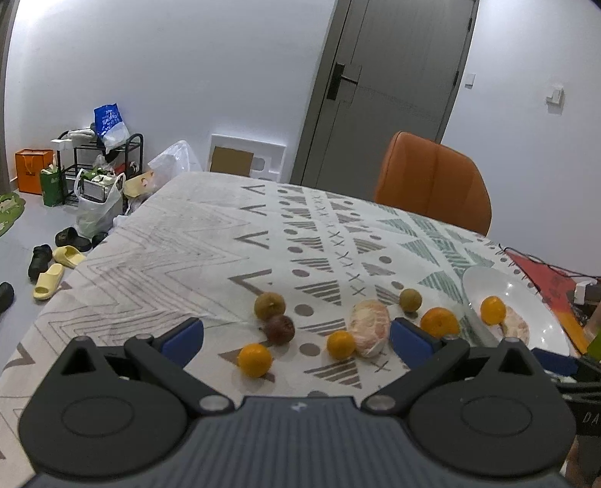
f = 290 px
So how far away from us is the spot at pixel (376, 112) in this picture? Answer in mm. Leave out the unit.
1573
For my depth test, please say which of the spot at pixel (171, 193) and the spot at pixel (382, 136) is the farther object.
spot at pixel (382, 136)
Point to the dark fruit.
(279, 328)
